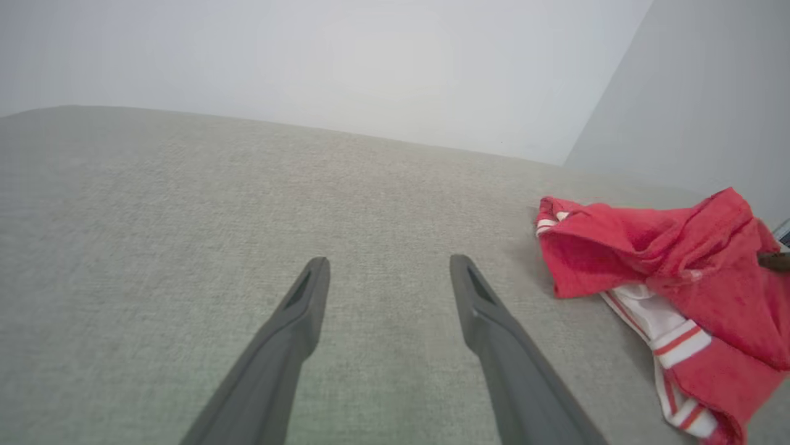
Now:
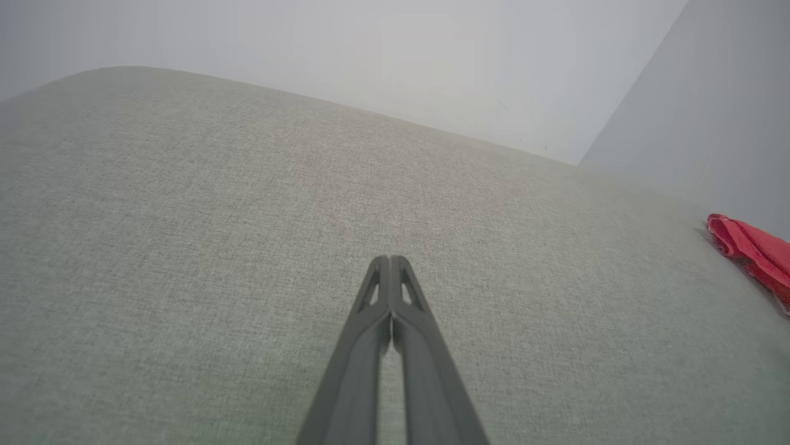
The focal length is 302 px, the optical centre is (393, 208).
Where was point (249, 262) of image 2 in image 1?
[142, 382]
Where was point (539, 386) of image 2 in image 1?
out of view
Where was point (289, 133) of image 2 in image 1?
[221, 172]
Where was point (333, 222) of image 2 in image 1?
[269, 298]
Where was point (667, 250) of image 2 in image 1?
hidden
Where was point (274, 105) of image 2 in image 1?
[209, 138]
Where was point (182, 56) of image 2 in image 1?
[116, 87]
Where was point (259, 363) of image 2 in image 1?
out of view
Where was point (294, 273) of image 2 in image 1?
[207, 392]
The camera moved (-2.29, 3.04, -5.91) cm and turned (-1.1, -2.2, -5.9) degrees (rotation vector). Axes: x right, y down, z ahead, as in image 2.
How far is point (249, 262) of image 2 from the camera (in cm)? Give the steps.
Same point in image 1: (142, 382)
Lens distortion: too large to triangulate
Depth ≈ 19.7 cm
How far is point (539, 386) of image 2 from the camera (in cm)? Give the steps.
Same point in image 1: out of view, so can't triangulate
Depth ≈ 18.4 cm
